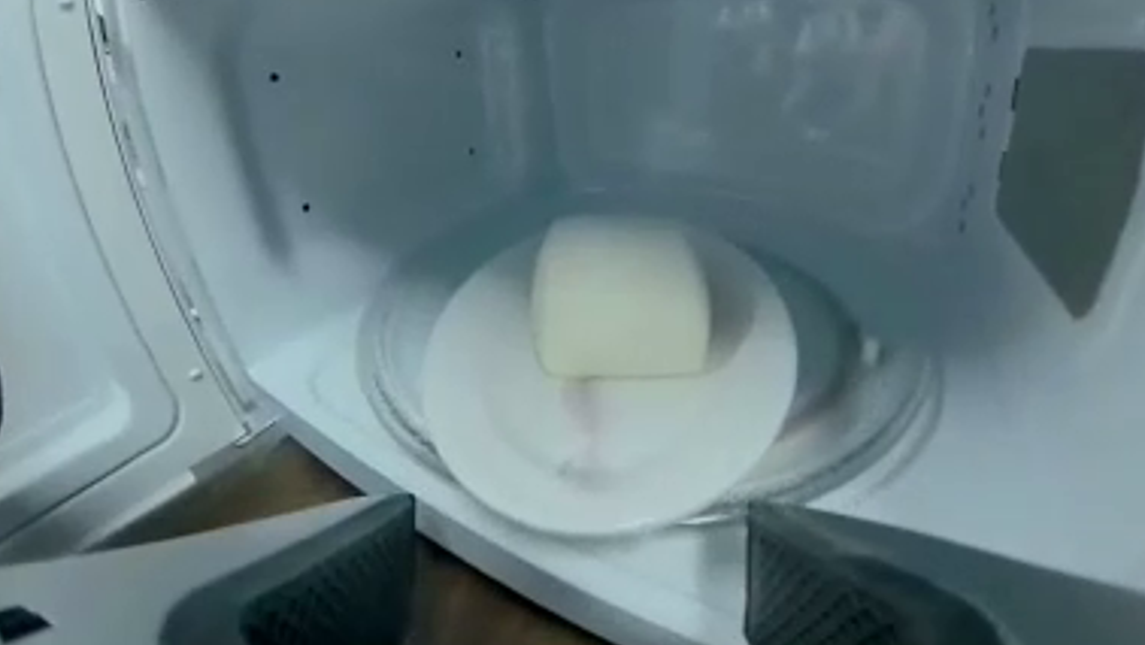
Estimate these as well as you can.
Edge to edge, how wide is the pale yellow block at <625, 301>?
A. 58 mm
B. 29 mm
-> A.
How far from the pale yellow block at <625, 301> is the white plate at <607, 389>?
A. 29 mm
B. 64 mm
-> A.
